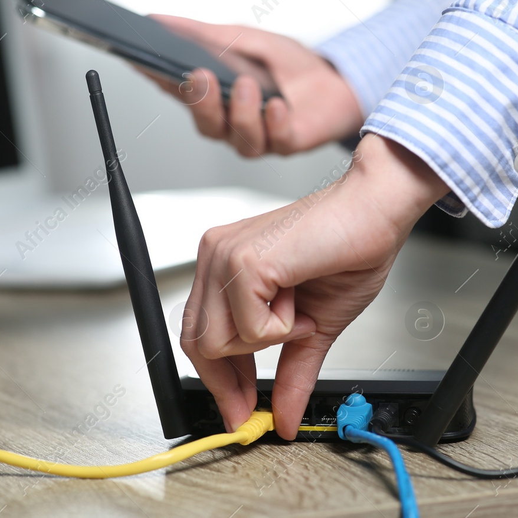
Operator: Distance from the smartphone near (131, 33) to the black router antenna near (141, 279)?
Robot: around 18 centimetres
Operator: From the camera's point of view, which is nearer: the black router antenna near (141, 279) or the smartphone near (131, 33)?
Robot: the black router antenna
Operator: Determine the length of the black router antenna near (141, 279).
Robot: around 17 centimetres
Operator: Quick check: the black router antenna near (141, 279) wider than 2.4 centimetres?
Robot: no
